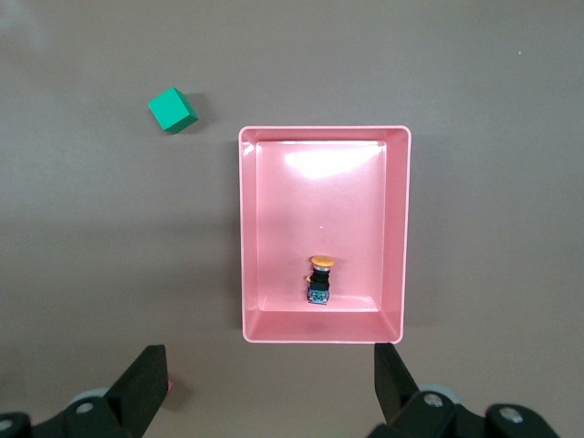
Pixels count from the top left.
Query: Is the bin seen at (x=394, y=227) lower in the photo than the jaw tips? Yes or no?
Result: No.
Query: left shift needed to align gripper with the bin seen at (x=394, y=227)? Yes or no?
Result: no
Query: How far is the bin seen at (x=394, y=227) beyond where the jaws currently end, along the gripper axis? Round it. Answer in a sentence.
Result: The axial distance from the jaws to the bin seen at (x=394, y=227) is 39 cm.
